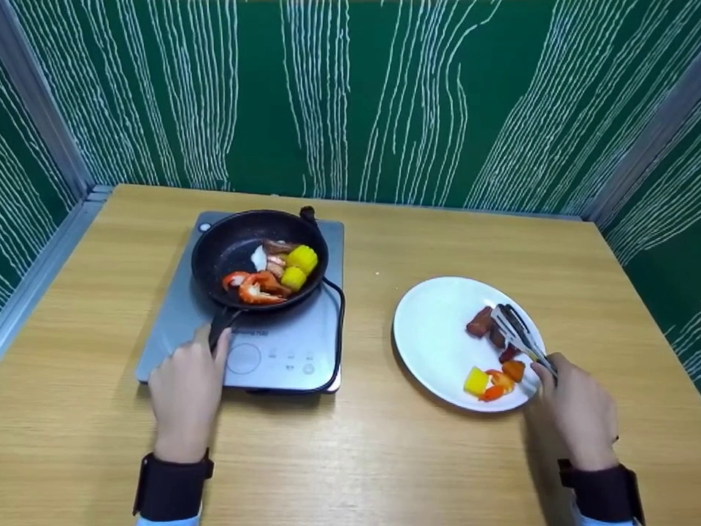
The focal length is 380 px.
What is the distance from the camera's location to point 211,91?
2.343ft

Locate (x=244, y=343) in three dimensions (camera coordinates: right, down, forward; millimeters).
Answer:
(-156, 119, 563)

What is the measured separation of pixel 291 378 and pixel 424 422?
20.6 centimetres

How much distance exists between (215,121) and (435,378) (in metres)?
0.63

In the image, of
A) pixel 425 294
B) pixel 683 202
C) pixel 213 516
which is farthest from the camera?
pixel 683 202

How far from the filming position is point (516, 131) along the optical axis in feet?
2.60

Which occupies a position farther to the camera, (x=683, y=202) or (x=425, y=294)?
(x=683, y=202)

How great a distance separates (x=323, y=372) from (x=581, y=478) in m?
0.33

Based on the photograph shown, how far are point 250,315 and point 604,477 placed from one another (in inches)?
19.57

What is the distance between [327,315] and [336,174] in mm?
380

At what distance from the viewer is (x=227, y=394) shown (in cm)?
55.3

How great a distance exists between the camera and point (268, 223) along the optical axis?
679mm

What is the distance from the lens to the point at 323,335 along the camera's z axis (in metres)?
0.59

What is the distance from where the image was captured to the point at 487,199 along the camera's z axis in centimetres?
93.4

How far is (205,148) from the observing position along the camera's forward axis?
806mm

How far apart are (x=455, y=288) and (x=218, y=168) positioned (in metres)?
0.56

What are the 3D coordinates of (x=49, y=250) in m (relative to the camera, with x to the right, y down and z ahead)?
(-0.590, -0.025, 0.747)

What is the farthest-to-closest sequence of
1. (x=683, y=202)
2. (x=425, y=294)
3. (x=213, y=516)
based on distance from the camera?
(x=683, y=202), (x=425, y=294), (x=213, y=516)

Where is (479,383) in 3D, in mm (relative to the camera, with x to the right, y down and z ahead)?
(195, 182, 585)

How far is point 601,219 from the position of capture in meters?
0.95

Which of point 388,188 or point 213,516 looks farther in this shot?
point 388,188

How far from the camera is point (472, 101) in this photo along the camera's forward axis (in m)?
0.85

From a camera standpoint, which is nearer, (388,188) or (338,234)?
(338,234)
